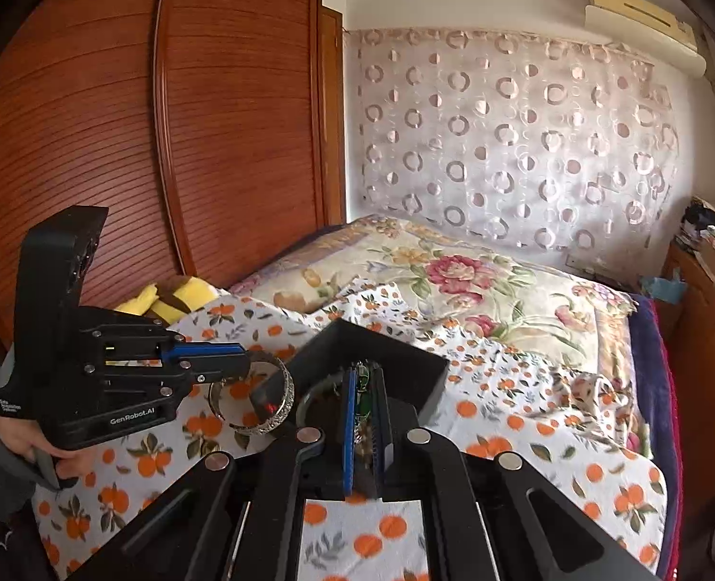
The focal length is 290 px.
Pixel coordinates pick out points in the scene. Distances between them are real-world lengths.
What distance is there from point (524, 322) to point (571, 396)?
12.27 inches

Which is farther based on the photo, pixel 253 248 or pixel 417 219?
pixel 417 219

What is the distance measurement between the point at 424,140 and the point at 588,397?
185.4 cm

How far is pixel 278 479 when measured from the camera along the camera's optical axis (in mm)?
60

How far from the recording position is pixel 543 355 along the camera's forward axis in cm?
66.1

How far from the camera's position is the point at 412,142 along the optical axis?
187.4 cm

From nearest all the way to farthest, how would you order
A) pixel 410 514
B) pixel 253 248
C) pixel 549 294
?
1. pixel 410 514
2. pixel 549 294
3. pixel 253 248

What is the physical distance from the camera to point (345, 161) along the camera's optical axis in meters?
2.234

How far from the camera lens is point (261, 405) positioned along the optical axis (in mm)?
212

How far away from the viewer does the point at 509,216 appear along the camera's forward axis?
1733 millimetres

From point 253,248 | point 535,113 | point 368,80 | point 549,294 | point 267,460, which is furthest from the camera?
point 368,80

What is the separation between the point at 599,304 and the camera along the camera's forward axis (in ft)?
2.761

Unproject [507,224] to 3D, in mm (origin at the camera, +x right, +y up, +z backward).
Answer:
(1006, 454, -1765)

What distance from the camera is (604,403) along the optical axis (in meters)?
0.462

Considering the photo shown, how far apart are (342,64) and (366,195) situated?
3.690 ft

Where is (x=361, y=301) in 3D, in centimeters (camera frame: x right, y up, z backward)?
(1.0, -3.2, -85.0)

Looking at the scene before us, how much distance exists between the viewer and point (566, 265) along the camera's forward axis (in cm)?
161.6

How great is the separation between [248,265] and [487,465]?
1133 mm

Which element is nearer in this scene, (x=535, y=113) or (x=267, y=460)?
(x=267, y=460)

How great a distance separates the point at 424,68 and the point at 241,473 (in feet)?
7.238

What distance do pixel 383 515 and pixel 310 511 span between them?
5.7 cm

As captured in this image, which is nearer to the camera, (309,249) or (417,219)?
(309,249)

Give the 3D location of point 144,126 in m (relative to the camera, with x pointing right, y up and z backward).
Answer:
(-0.628, 0.496, -0.597)
